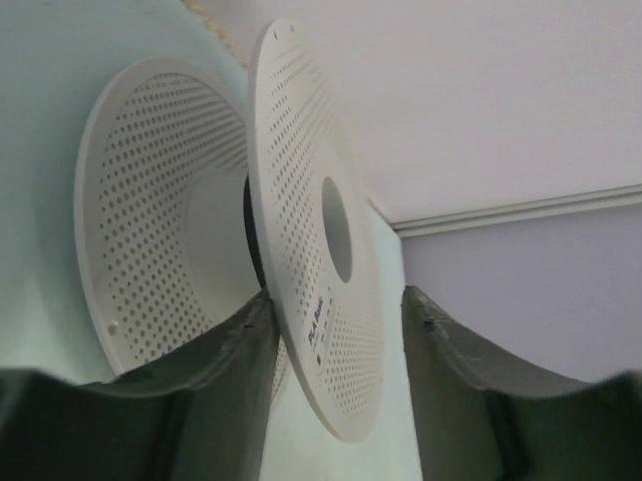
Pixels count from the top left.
* **direct distance the surface at (97, 180)–the surface at (497, 389):** 16.1 centimetres
* **distant one of the surface at (120, 420), the surface at (545, 243):** The surface at (545, 243)
* **depth separation the surface at (497, 389) to the surface at (97, 180):** 10.7 centimetres
* **camera range to the surface at (564, 101):** 42.3 centimetres
* **farther one between the surface at (632, 95) and the surface at (295, 52):** The surface at (632, 95)
